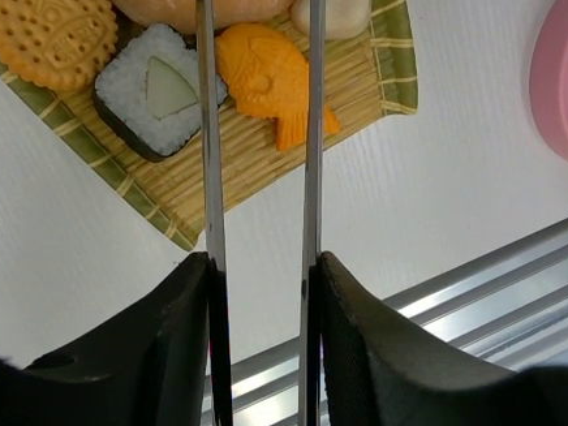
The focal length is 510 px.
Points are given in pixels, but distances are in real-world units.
The distance of the spot at pixel (373, 313) from the spot at pixel (388, 421) is about 4cm.
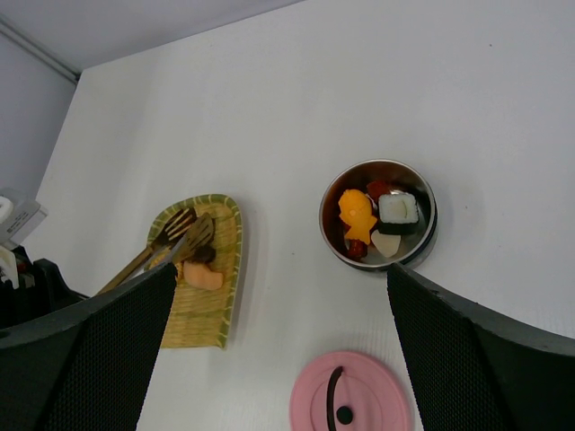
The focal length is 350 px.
The distance of the spot at pixel (173, 404) from the spot at pixel (309, 275) is about 25cm.
